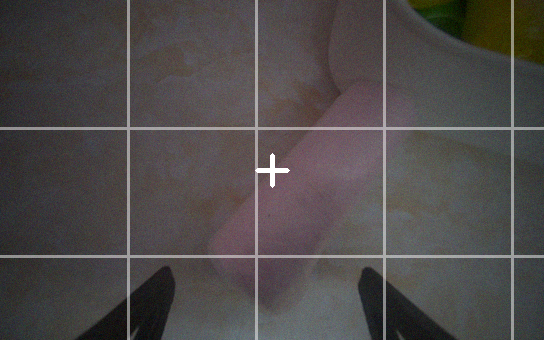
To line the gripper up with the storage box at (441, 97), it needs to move 9 centimetres to the right.
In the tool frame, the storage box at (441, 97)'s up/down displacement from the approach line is 7 centimetres up.
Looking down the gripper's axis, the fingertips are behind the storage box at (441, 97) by 4 centimetres.
